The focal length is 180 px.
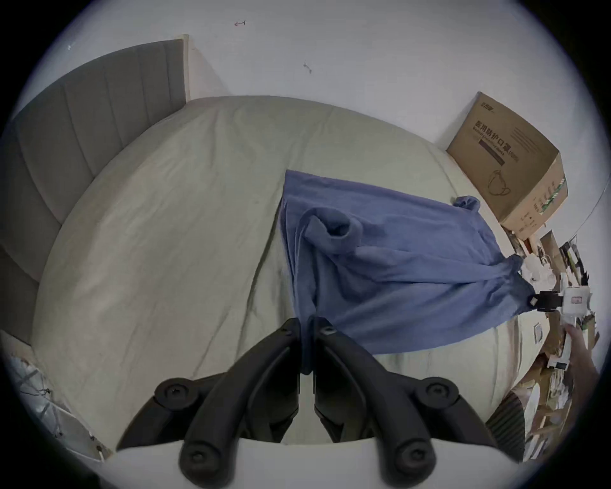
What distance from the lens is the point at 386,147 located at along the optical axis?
19.24 inches

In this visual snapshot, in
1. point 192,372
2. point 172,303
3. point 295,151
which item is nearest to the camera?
point 192,372

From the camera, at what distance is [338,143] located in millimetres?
420

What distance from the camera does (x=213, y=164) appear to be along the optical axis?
11.64 inches

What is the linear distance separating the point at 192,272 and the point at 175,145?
14.07 inches

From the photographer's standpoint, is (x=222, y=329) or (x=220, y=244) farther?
(x=220, y=244)

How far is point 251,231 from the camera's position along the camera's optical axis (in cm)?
23.1

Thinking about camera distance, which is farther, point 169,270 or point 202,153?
point 202,153

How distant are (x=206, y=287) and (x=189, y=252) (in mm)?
54

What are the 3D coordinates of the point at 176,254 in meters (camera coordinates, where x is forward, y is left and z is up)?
(0.194, 0.166, -0.011)

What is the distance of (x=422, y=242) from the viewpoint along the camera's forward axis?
0.854 ft

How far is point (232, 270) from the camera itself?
7.81 inches

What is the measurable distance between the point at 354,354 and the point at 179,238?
0.795 feet

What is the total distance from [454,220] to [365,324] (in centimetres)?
33.2

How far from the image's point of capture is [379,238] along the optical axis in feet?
0.81

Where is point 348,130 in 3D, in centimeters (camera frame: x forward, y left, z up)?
(50.0, -13.9, 37.1)

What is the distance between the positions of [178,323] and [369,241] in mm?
261

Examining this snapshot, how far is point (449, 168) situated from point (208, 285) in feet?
3.04

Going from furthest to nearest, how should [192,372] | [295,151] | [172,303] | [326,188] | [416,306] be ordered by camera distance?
[295,151]
[326,188]
[416,306]
[172,303]
[192,372]

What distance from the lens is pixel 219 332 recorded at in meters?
0.16

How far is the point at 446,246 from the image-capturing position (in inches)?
10.53

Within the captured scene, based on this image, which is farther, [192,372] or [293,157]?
[293,157]

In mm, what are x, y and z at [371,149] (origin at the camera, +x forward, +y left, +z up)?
(443, -185, 269)
